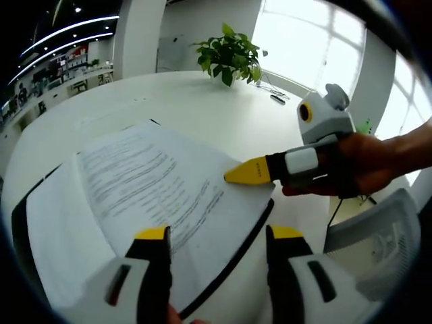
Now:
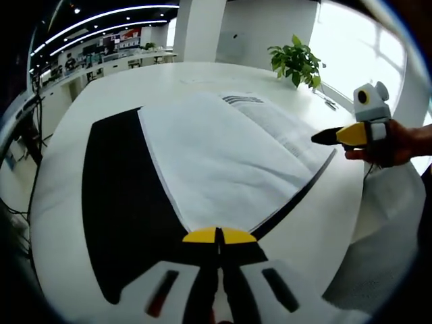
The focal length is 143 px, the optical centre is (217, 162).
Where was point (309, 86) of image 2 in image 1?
[248, 81]
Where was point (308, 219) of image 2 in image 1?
out of view
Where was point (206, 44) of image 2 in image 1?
[145, 54]
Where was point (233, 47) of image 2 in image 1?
[174, 52]
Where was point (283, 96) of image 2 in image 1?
[198, 108]
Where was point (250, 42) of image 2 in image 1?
[190, 44]
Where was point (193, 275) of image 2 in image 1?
on the gripper
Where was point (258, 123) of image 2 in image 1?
[103, 213]
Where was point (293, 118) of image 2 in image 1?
[184, 164]
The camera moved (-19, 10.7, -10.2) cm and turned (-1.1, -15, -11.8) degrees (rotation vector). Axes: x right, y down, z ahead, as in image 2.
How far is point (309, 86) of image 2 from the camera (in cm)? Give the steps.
In image 1: (248, 81)
Lens distortion: too large to triangulate
Depth ≈ 74.6 cm
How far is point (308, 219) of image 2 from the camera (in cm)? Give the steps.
In image 1: out of view, so can't triangulate
Depth ≈ 14.1 cm
